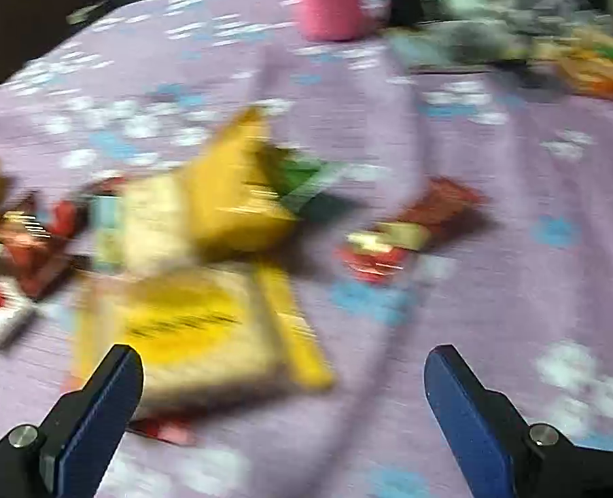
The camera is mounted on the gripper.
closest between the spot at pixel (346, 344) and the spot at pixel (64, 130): The spot at pixel (346, 344)
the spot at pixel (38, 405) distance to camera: 6.6 inches
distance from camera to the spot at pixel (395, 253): 8.2 inches
